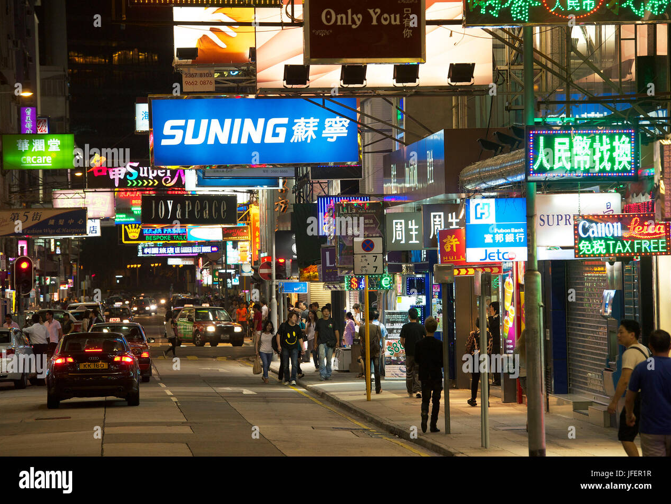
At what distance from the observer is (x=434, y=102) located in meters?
26.7

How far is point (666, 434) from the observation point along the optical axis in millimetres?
8766

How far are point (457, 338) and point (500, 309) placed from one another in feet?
6.91

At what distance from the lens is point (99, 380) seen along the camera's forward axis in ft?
60.7

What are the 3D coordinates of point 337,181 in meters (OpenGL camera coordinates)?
(0.07, 2.92, -39.84)

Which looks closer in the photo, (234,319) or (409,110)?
(409,110)

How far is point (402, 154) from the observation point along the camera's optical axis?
2477 centimetres

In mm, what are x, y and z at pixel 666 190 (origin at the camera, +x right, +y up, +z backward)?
(3736, 696, -10876)

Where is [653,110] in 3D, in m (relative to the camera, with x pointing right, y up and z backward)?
(4.97, 2.21, -15.06)

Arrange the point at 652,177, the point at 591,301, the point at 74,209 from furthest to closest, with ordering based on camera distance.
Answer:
1. the point at 74,209
2. the point at 591,301
3. the point at 652,177

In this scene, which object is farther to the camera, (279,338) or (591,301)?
(279,338)

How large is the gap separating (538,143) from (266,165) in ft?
45.1

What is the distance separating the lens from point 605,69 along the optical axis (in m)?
17.2

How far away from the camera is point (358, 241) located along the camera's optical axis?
2041cm

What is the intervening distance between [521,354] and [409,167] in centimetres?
991

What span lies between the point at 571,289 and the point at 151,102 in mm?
11814

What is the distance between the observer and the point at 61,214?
38247mm

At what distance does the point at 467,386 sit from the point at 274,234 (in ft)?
47.2

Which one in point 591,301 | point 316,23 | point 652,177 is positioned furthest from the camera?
point 591,301

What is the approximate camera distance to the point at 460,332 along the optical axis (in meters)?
22.8

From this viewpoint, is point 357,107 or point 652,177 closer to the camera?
point 652,177

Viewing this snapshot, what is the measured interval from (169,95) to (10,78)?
36.8 metres

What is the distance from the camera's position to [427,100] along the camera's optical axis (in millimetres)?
26610
